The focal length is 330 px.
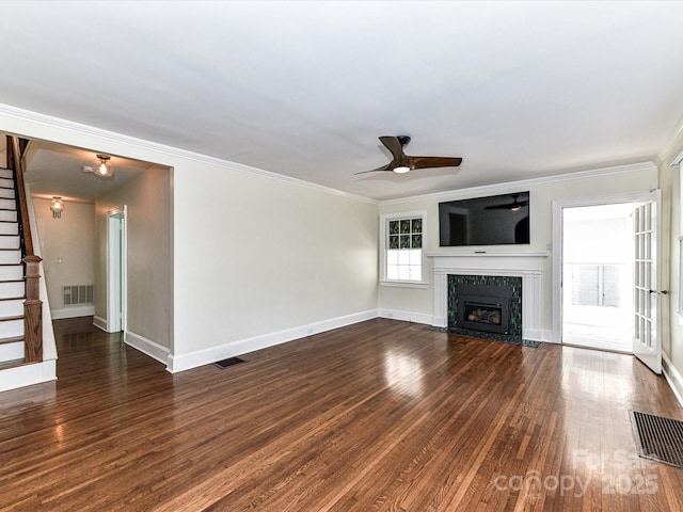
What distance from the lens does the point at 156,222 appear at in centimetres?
420

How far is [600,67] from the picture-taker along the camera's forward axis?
2.11 m

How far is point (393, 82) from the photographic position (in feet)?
7.52

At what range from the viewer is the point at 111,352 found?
14.8ft

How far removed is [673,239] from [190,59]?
485cm

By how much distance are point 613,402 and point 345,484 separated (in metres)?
2.68

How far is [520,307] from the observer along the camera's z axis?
17.5ft

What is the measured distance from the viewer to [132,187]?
480 centimetres

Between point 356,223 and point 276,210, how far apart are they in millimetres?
1995

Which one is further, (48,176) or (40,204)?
(40,204)

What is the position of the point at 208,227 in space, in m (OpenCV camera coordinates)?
(-1.66, -0.35, 4.09)

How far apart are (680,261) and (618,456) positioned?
2.17m

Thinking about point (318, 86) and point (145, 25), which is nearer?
point (145, 25)

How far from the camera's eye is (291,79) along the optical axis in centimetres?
225

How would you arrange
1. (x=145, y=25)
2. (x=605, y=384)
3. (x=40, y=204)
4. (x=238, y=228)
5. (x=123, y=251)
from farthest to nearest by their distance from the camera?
(x=40, y=204) → (x=123, y=251) → (x=238, y=228) → (x=605, y=384) → (x=145, y=25)

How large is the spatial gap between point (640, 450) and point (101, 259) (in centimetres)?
749

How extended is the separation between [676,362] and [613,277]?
4.73m

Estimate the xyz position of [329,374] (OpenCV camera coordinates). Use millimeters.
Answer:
(-139, 1350, 3703)

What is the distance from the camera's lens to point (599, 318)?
260 inches

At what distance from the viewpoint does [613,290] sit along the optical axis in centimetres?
715

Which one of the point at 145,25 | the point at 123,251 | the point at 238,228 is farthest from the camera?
the point at 123,251

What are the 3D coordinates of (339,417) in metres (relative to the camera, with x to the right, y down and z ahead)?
(-0.01, 1.36, 2.74)

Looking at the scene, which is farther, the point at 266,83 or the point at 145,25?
the point at 266,83
